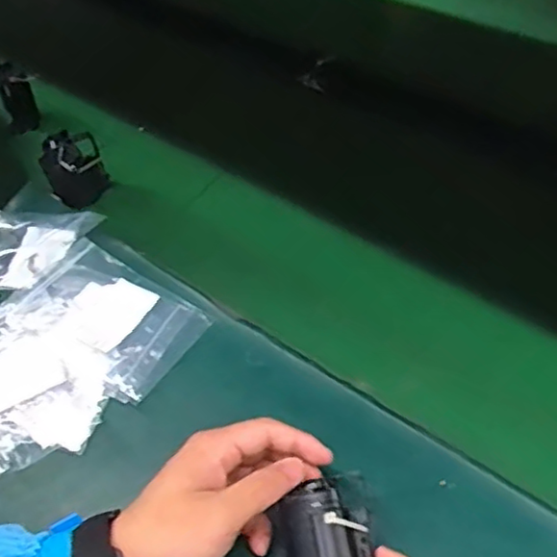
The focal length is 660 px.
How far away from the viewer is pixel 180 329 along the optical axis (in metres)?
0.552

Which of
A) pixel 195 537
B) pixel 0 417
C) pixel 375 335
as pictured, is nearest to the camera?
pixel 195 537

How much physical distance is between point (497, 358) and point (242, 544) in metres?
0.242

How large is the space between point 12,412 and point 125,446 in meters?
0.093

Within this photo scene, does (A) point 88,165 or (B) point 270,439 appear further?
(A) point 88,165

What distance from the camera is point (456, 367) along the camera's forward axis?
0.528 m

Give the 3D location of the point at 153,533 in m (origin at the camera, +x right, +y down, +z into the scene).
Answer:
(-0.069, 0.142, 0.371)

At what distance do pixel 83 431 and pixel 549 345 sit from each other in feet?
1.178

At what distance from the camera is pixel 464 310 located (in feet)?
1.802

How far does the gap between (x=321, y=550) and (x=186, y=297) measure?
25.9 cm

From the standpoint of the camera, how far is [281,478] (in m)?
0.401

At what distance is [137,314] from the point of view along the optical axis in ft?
1.831

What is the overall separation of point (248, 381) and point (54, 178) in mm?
289

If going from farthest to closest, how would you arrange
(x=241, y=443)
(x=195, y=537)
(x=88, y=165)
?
(x=88, y=165) → (x=241, y=443) → (x=195, y=537)

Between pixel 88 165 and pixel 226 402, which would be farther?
pixel 88 165

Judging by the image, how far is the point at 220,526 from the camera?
0.373 meters

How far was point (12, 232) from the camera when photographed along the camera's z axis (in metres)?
0.638

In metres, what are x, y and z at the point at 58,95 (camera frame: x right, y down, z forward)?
(-0.268, -0.222, 0.802)

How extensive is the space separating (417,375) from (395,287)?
82mm

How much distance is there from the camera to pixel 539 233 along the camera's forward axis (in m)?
0.659

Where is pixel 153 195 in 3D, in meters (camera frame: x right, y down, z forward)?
(-0.126, -0.083, 0.667)

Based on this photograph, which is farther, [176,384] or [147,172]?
[147,172]

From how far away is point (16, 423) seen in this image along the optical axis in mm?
501
